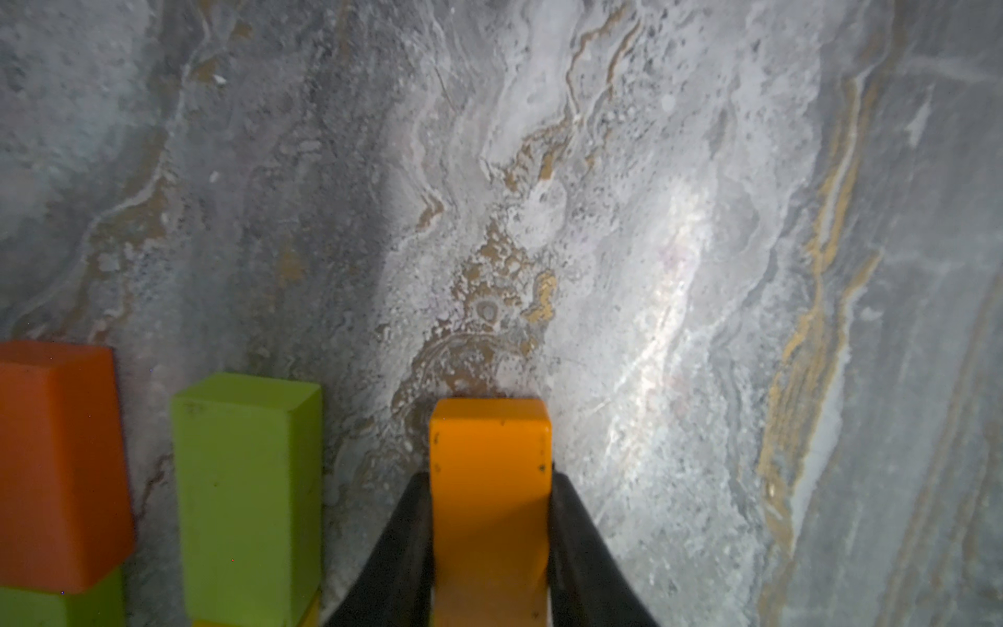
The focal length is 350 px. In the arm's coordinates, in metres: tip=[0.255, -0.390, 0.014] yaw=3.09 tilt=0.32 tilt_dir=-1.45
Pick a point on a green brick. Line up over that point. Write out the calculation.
Green brick: at (245, 421)
Going straight down, the gripper lands at: (494, 495)
Gap right in the image ≈ -0.057 m
Gap up in the image ≈ 0.025 m
Image right, in the arm's axes = (cos(yaw), sin(yaw)) = (cos(3.09), sin(3.09)) = (-0.999, 0.052)
Image up, in the arm's axes = (-sin(yaw), cos(yaw)) = (-0.052, -0.999)
Move = gap right * image right + gap up * image up = -0.057 * (-0.999, 0.052) + 0.025 * (-0.052, -0.999) = (0.056, -0.028) m
Target = tip + move = (0.255, -0.390) + (0.056, -0.028) = (0.311, -0.418) m
Distance to move = sqrt(0.056^2 + (-0.028)^2) = 0.063 m
Already lined up (within 0.02 m)? 0.063 >= 0.02, so no
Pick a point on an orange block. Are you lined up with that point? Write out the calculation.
Orange block: at (489, 438)
Going straight down, the gripper lands at: (494, 495)
Gap right in the image ≈ -0.001 m
Gap up in the image ≈ 0.022 m
Image right, in the arm's axes = (cos(yaw), sin(yaw)) = (cos(3.09), sin(3.09)) = (-0.999, 0.052)
Image up, in the arm's axes = (-sin(yaw), cos(yaw)) = (-0.052, -0.999)
Move = gap right * image right + gap up * image up = -0.001 * (-0.999, 0.052) + 0.022 * (-0.052, -0.999) = (0.000, -0.022) m
Target = tip + move = (0.255, -0.390) + (0.000, -0.022) = (0.255, -0.412) m
Distance to move = sqrt(0.000^2 + (-0.022)^2) = 0.022 m
Lined up (within 0.02 m)? 0.022 >= 0.02, so no
